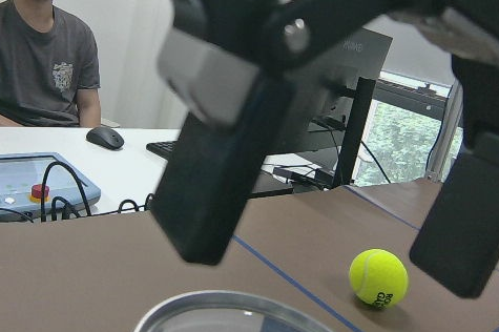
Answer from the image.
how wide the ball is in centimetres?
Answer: 6.8
